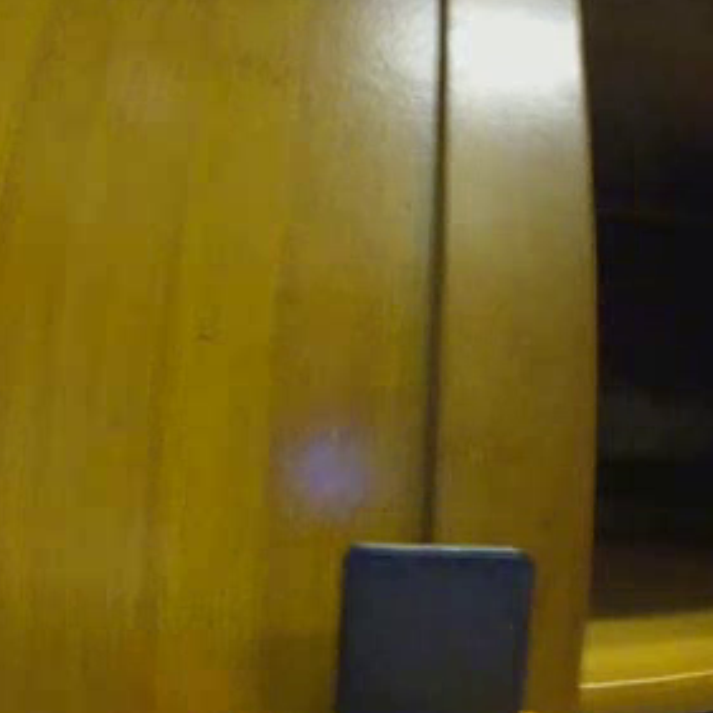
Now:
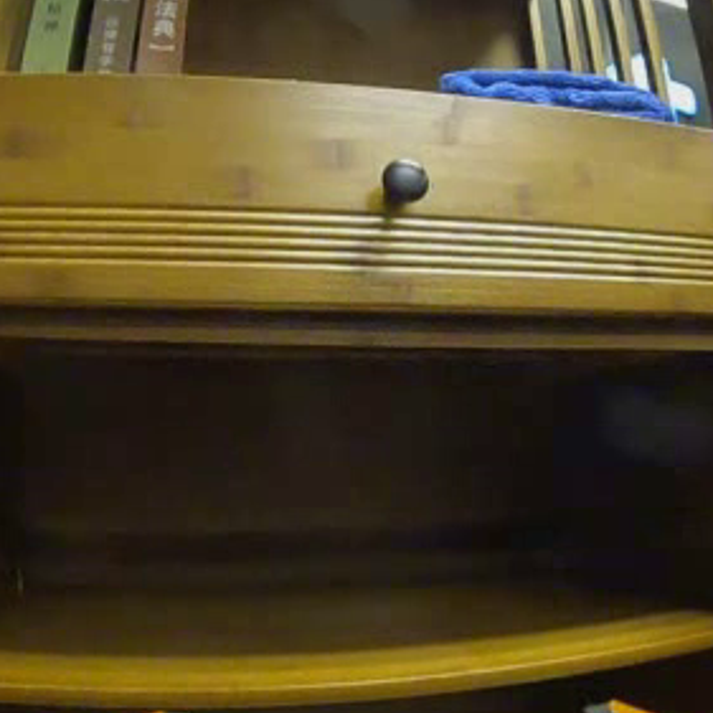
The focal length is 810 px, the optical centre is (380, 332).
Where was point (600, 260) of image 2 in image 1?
out of view
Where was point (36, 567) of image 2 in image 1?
out of view
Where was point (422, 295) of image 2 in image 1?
out of view
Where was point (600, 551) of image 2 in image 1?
out of view
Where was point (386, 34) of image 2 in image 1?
out of view
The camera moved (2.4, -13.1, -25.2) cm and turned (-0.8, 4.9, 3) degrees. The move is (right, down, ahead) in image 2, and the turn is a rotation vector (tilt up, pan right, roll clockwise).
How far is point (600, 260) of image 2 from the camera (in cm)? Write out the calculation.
In image 1: out of view, so can't triangulate
Depth by eye ≈ 47.1 cm
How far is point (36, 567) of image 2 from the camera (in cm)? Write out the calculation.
In image 1: out of view, so can't triangulate
Depth by eye ≈ 69.0 cm
